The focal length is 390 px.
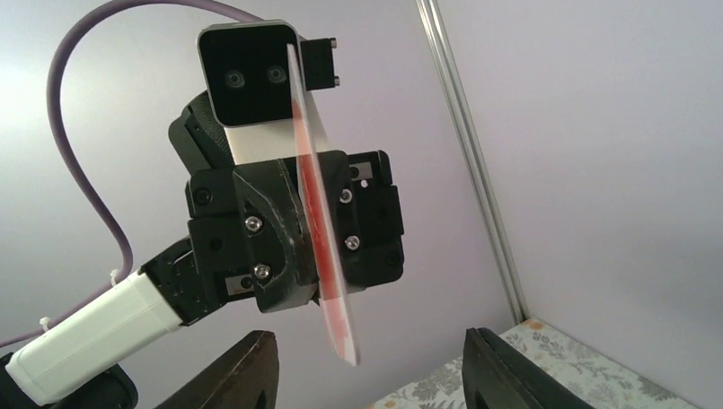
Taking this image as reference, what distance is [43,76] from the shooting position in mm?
628

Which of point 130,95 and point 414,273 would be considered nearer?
point 130,95

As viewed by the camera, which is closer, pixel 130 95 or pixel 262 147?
pixel 262 147

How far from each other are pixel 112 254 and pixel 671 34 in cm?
85.4

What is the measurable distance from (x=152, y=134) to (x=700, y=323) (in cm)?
87.7

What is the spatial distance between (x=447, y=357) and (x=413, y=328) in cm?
11.8

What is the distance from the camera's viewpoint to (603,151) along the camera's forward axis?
0.534 metres

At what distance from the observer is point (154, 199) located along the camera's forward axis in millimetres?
685

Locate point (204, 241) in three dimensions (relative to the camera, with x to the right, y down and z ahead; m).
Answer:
(-0.073, 0.017, 0.180)

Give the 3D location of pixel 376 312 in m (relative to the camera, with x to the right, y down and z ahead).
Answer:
(0.033, 0.232, 0.822)

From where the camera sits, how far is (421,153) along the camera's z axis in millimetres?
812

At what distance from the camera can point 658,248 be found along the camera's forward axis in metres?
0.511

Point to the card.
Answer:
(318,218)

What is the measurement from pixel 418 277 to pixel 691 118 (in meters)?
0.549

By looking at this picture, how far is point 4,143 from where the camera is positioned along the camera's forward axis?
62.2 centimetres

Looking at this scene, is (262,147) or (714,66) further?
(714,66)

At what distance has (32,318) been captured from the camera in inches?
25.73

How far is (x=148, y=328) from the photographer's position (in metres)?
0.295
